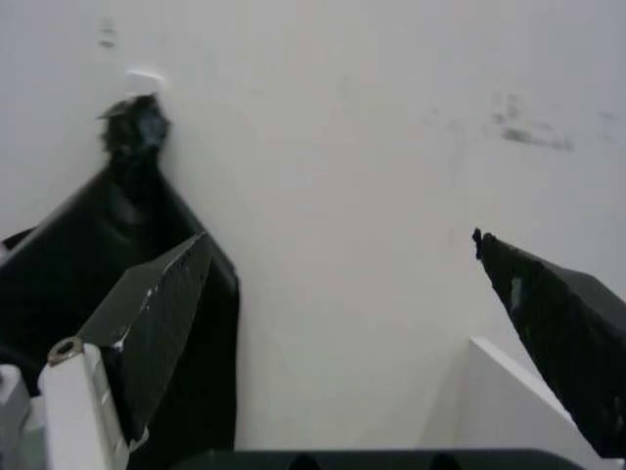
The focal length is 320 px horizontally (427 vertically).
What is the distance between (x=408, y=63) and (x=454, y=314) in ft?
0.924

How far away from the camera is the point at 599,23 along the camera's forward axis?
45.5 cm

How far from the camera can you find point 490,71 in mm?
449

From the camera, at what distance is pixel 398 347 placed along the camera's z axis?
0.475m

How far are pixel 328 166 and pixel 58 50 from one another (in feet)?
1.202

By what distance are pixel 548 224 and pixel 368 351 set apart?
1.004 ft

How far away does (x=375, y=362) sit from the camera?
474 millimetres

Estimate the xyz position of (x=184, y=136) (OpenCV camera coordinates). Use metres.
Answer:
(-0.167, -0.101, 0.426)

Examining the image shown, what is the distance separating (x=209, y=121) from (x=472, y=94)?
369 mm

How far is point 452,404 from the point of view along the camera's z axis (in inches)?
19.25

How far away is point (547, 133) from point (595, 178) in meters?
0.094

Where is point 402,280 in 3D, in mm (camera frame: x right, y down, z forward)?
(136, 47, 466)

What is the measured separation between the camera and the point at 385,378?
0.478m

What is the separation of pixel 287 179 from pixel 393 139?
0.156 metres

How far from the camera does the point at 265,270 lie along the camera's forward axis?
451 mm

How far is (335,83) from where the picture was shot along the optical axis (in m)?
0.435

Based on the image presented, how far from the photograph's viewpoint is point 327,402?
475 millimetres

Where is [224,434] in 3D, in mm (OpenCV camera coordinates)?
(-115, 199, 429)
